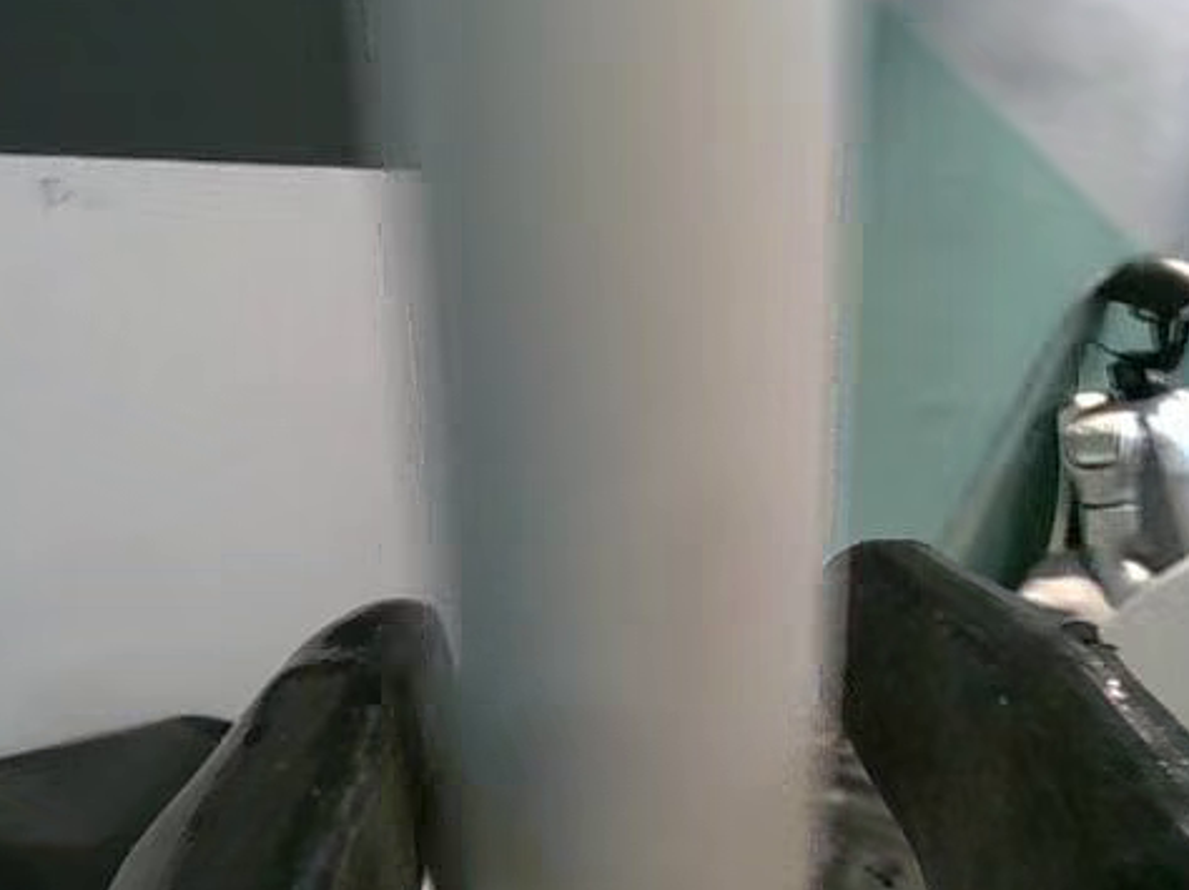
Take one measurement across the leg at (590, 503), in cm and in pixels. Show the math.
Physical size ≈ 2.9 cm
Edges: (450, 503), (829, 503)
Apparent size = 829 - 450 = 379 px
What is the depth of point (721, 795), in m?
0.077
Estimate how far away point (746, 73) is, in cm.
6.6
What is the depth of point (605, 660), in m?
0.073
